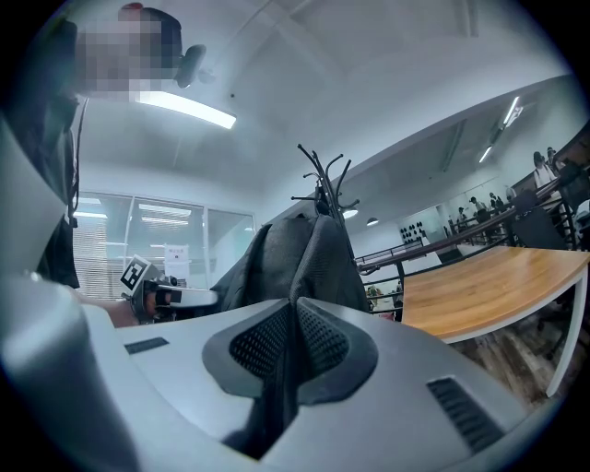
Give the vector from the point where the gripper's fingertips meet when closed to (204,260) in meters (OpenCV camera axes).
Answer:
(-1.265, 0.342, 1.596)

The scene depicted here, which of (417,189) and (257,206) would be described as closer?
(257,206)

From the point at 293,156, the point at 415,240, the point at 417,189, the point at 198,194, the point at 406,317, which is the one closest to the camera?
the point at 406,317

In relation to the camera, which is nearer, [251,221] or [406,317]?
[406,317]

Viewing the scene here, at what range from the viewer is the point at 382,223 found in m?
6.201

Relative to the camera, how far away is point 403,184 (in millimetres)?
4456

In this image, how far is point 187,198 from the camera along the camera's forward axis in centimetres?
177.0

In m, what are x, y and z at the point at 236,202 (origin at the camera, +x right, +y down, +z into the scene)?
(-1.093, -0.537, 2.401)

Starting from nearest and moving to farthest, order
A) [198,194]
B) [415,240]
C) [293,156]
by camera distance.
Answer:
1. [198,194]
2. [293,156]
3. [415,240]

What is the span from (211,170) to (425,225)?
881.5 centimetres

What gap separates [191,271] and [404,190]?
6924 millimetres

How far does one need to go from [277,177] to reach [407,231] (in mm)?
7497

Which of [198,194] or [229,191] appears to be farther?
[229,191]

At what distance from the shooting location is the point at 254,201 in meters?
2.706

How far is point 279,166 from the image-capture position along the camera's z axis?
252.5 cm

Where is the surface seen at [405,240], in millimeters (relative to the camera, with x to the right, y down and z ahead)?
(5843, 452, 6415)

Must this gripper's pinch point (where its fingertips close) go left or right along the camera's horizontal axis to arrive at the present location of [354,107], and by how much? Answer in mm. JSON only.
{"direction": "right", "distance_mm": 873}

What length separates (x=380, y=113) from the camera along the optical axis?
1352mm

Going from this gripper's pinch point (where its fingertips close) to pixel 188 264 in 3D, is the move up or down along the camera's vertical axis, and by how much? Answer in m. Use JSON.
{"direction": "down", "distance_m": 0.367}

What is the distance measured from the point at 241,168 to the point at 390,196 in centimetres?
546.4

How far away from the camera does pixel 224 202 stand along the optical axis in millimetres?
2234

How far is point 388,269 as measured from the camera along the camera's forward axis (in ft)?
17.563

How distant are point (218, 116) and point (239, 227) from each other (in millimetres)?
1722

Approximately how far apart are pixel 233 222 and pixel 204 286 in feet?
3.795

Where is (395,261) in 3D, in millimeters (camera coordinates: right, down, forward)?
(1044, 311, 1273)

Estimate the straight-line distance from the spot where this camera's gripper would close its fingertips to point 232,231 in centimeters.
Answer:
242.1

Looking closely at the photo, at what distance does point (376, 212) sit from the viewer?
5.548m
